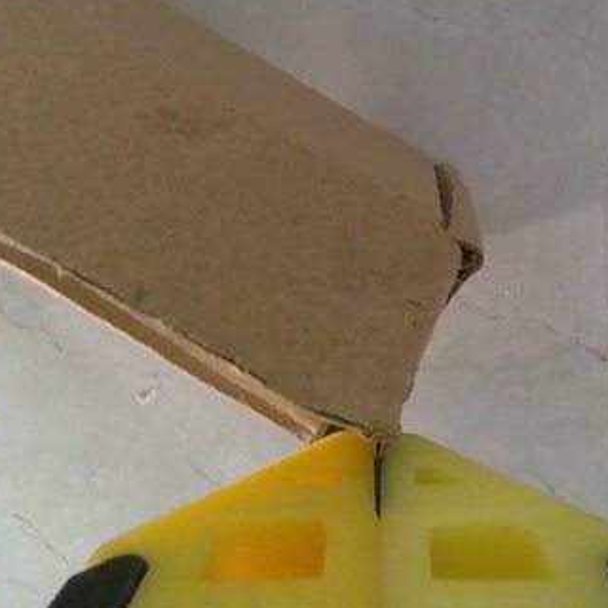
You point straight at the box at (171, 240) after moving 2 cm left and 3 cm up.
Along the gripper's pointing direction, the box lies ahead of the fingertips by 1 cm.
